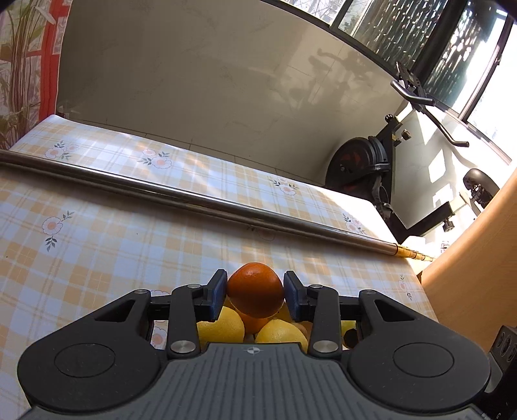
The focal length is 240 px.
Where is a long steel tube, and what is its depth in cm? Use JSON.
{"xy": [187, 200], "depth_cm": 34.0}
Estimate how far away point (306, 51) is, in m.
1.110
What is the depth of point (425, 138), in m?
1.124
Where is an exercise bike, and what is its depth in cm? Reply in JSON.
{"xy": [359, 171], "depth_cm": 121.1}
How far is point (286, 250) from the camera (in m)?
0.382
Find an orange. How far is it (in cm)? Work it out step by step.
Pixel: (254, 289)
Edges: (237, 269), (275, 313)
Apparent size = √((275 - 237)² + (313 - 269)²) = 58 px
True size ≈ 3.4 cm
Depth = focal length × true size / apparent size = 240 × 3.4 / 58 = 14.1 cm
